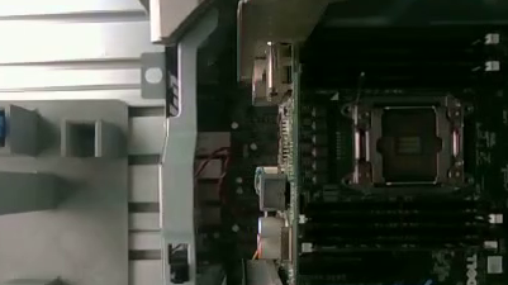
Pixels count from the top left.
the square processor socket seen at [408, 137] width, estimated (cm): 8.3
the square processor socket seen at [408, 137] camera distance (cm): 38.6
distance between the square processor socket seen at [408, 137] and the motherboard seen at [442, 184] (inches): 1.8
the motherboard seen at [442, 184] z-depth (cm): 38.5
